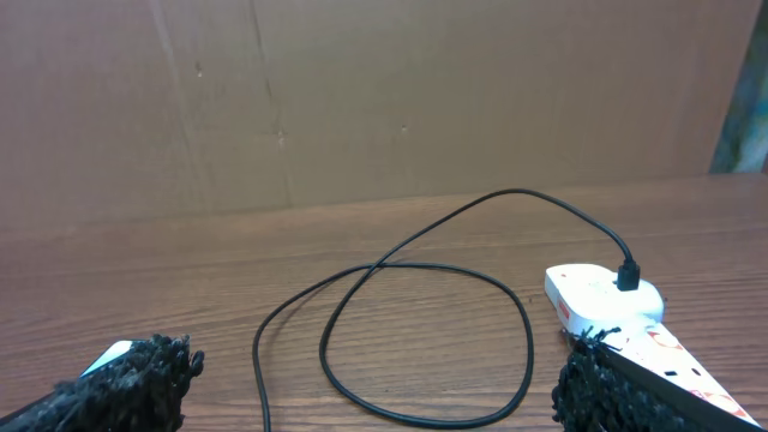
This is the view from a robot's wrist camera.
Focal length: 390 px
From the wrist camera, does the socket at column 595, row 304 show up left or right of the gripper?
Right.
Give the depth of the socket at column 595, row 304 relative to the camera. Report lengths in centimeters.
29.4 centimeters.
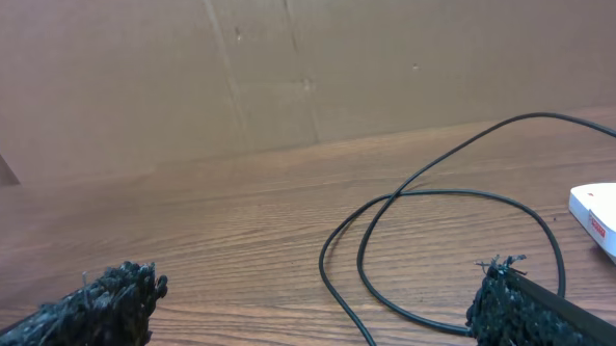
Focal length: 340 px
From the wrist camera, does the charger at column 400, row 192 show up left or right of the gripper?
Right.
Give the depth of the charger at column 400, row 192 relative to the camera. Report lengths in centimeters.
44.2 centimeters.
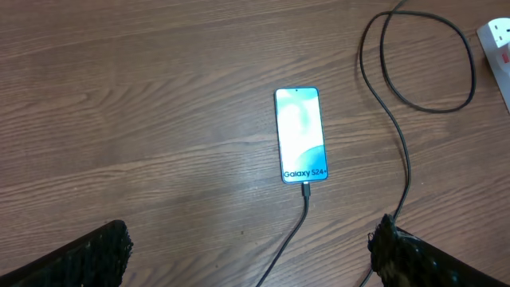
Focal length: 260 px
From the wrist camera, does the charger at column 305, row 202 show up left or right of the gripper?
Right.
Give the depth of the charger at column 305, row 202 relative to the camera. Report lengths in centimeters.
41.5 centimeters.
